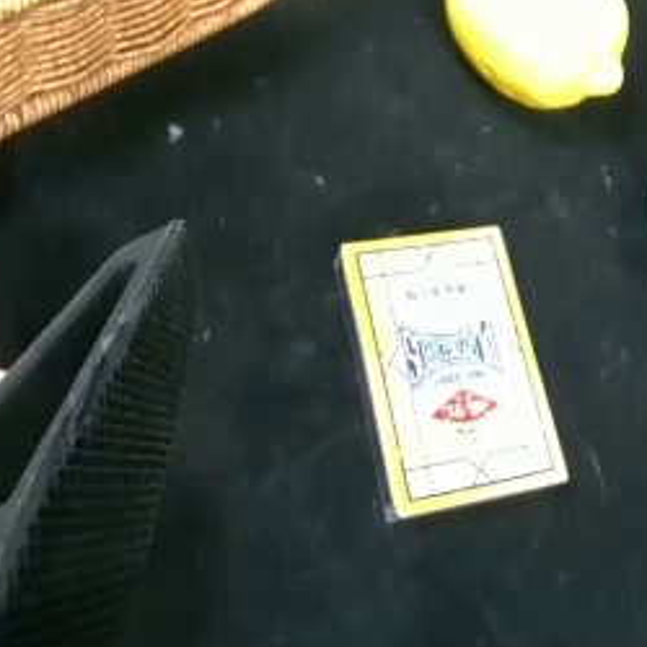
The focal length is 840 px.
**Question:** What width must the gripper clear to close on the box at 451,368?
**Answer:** I'd estimate 6.2 cm.

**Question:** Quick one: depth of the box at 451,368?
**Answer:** Looks like 29.1 cm.

